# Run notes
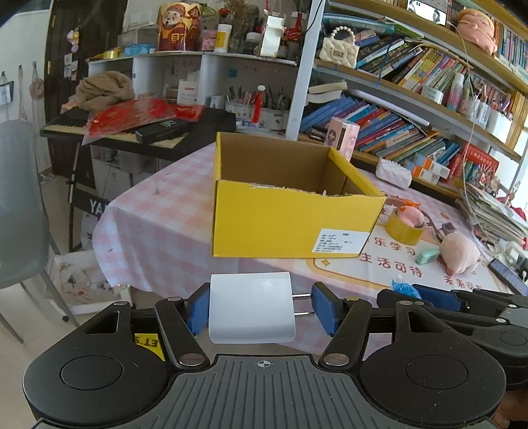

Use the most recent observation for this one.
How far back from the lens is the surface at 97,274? 0.968 m.
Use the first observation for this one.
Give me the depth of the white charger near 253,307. 0.121 m.
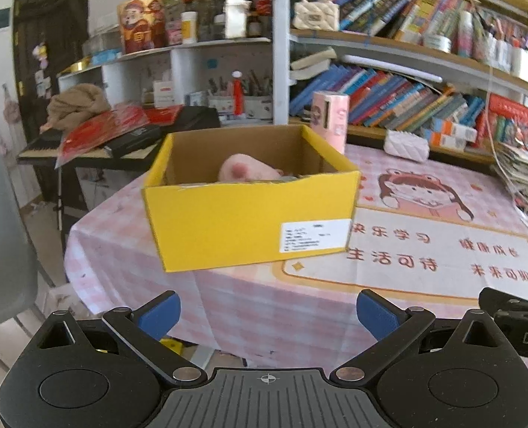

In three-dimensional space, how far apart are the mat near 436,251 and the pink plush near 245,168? 0.310 m.
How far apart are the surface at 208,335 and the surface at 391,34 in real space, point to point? 0.871 m.
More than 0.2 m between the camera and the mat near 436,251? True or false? True.
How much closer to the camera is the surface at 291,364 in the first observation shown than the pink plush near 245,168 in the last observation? 0.354 m.
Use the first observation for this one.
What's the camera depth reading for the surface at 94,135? 0.651 m.
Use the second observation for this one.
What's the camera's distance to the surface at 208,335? 0.406 m.
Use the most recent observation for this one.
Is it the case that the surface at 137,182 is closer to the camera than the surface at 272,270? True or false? False.
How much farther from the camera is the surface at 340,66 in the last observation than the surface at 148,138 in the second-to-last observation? 0.106 m.
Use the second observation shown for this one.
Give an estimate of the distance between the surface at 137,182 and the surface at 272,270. 0.373 m.
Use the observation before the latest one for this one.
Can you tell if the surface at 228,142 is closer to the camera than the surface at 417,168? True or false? True.
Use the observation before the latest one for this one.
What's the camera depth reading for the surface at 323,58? 0.657 m.
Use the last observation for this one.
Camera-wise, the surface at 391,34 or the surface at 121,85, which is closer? The surface at 391,34.
